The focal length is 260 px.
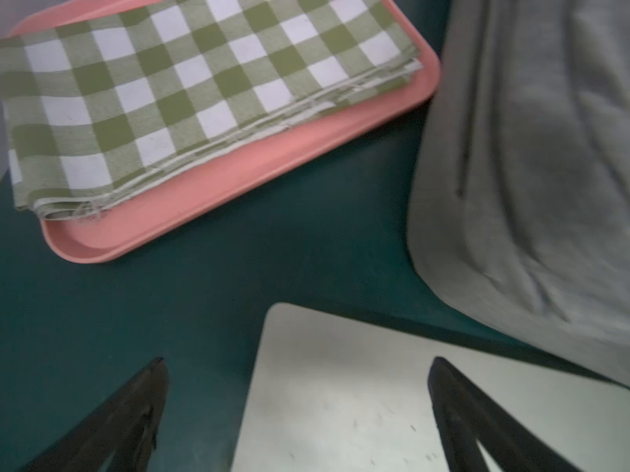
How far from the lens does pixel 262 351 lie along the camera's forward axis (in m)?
0.15

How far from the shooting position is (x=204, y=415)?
0.483 feet

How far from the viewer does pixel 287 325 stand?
0.16 m

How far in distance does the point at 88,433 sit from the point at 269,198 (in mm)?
145

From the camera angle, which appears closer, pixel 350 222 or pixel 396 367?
pixel 396 367

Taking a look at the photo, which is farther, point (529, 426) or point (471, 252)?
point (529, 426)

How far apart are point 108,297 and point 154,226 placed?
5.0cm

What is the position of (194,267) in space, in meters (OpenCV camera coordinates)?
(-0.080, 0.019, 0.170)

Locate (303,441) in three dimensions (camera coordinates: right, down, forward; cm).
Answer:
(-0.7, 10.3, 14.3)

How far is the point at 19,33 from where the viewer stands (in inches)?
7.88

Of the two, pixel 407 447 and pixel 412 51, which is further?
pixel 412 51

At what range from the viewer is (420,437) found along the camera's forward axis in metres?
0.15

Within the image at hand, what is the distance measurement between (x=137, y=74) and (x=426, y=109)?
8.95 inches

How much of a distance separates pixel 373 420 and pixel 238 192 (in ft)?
0.49

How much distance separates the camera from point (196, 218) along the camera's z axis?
7.02 inches

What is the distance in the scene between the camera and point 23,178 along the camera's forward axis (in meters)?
0.16

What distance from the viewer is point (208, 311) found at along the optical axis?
0.16 meters
